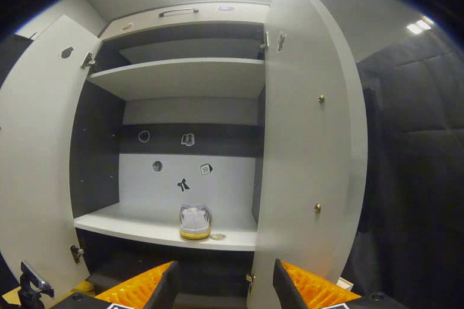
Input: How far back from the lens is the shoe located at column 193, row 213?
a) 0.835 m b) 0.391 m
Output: b
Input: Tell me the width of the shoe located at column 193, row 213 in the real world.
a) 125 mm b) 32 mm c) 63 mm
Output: c
